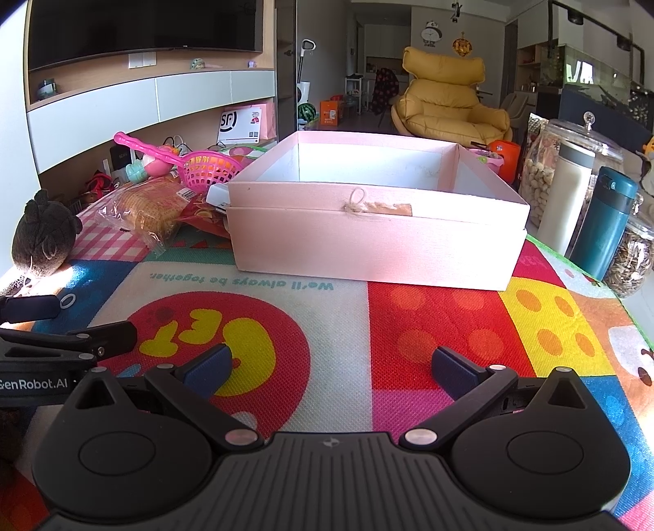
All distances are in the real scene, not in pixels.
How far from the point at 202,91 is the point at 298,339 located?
1.44 m

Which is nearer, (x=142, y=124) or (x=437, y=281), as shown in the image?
(x=437, y=281)

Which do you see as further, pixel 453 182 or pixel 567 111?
pixel 567 111

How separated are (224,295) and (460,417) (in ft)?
0.55

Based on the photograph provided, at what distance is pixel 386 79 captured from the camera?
3.15 metres

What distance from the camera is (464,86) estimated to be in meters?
1.77

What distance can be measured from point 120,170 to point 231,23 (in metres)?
1.05

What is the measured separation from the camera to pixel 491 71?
351.3 cm

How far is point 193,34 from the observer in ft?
3.30

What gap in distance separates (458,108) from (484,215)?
2119 millimetres

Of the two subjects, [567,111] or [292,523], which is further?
[567,111]

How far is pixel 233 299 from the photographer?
0.19 metres

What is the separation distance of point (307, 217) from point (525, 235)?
141mm

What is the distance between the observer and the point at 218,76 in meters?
1.20

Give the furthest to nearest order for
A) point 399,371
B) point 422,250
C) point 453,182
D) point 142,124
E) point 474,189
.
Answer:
point 142,124 → point 453,182 → point 474,189 → point 422,250 → point 399,371

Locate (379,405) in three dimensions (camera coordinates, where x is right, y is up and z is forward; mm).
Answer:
(22, -60, 130)

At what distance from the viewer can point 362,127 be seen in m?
3.47

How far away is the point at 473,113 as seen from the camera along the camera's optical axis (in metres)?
1.69

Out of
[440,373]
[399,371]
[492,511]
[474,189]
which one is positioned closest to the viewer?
[492,511]

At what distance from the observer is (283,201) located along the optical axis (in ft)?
0.59

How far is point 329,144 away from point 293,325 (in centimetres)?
23.6

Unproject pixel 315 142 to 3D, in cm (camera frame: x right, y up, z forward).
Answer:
(-1.8, 15.3, 32.5)

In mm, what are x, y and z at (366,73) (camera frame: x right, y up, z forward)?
(613, 3537, 4453)
